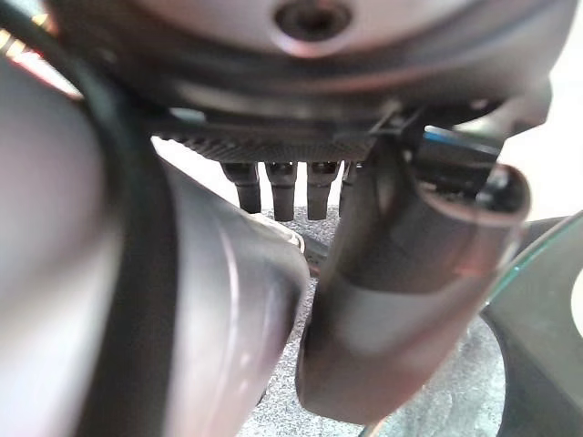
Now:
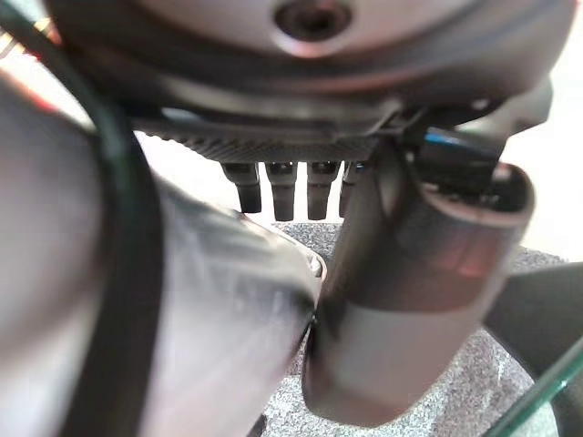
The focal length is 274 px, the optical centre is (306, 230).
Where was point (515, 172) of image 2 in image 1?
on the gripper
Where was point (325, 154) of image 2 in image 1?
on the gripper
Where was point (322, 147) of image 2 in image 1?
on the gripper
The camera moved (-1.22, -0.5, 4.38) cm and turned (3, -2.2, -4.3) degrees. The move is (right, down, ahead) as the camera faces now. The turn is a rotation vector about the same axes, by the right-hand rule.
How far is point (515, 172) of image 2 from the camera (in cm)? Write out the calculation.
In image 1: it moves with the camera, so can't triangulate
Depth by eye ≈ 6.2 cm
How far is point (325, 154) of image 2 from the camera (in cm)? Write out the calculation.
In image 1: it moves with the camera, so can't triangulate
Depth by eye ≈ 7.8 cm
